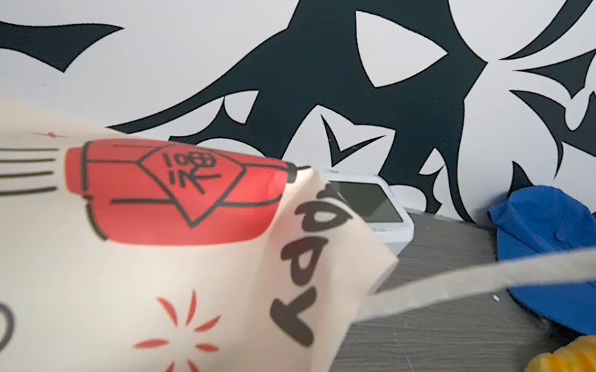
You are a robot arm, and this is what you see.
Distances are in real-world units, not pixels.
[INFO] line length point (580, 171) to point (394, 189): 30 centimetres
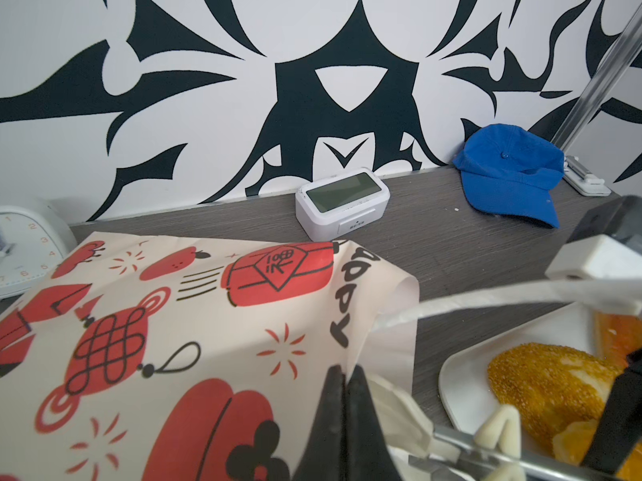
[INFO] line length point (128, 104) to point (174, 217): 15 centimetres
